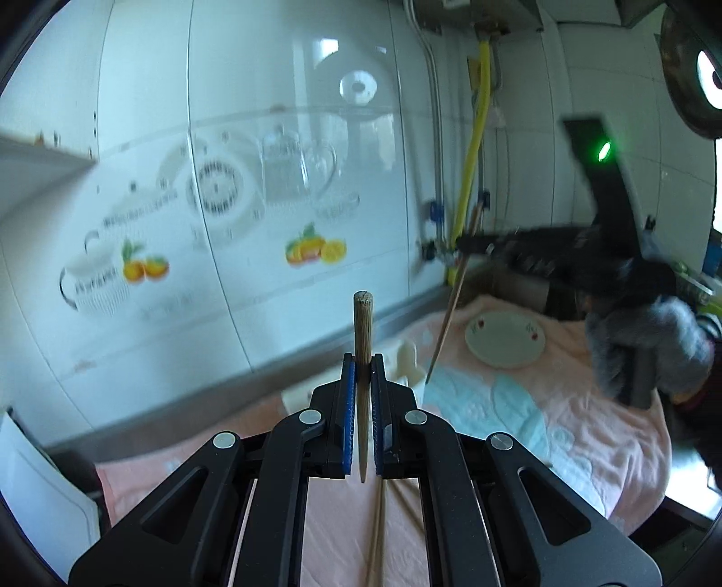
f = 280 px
Q: Could you estimate how much farther the spot at x=418, y=170 is from the camera than the spot at x=303, y=175?
A: 3.2 cm B: 7.4 cm C: 4.9 cm D: 11.1 cm
A: D
Q: Could you estimate how much farther the spot at x=389, y=228 is from the camera than the spot at x=349, y=368?
A: 35.9 cm B: 56.3 cm
A: A
Q: Could you estimate how much farther the spot at x=452, y=209 is from the camera than the spot at x=253, y=65?
A: 19.4 cm B: 29.9 cm
A: B
Q: Report the depth value at the spot at x=546, y=269.
A: 25.8 cm B: 13.0 cm
A: B
Q: Find the real distance, not the image one, between the spot at x=349, y=368 and the spot at x=418, y=170.
A: 27.4 cm B: 17.0 cm C: 44.1 cm D: 71.0 cm
A: C
Q: Based on this photo, what's the distance between the spot at x=253, y=65 and the spot at x=452, y=209?
A: 28.8 cm B: 45.7 cm C: 72.4 cm D: 18.2 cm
A: B
Q: Not the pixel distance, the real one: how far is the spot at x=389, y=228 from the spot at x=546, y=269?
A: 54.4 cm B: 35.6 cm
A: B
